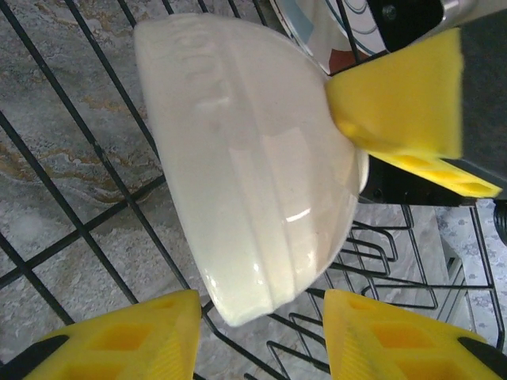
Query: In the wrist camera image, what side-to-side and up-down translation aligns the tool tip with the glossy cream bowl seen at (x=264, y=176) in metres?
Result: 0.001 to the right, 0.042 up
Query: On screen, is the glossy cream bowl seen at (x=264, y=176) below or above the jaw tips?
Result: above
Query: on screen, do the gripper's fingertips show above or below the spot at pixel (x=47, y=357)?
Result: above
